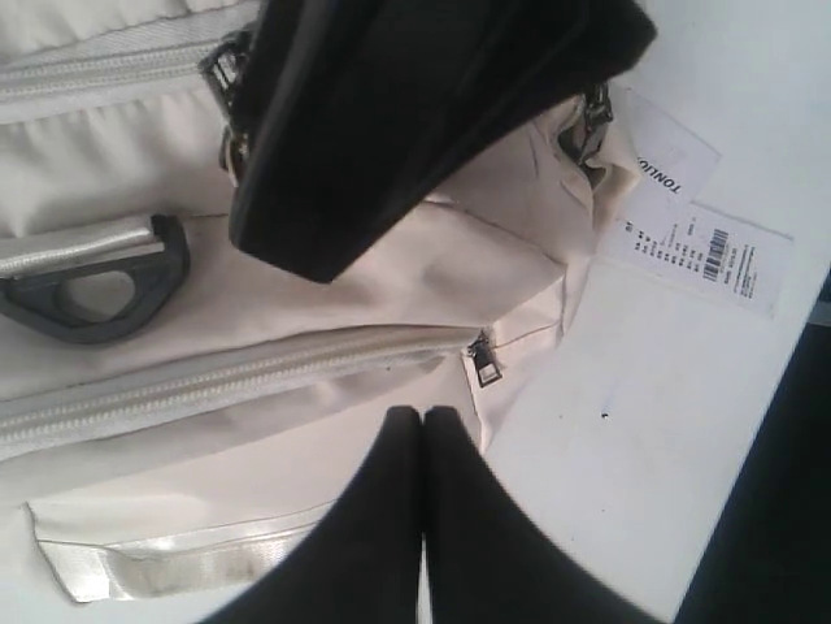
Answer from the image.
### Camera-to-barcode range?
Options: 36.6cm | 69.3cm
36.6cm

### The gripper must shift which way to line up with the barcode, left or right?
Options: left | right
right

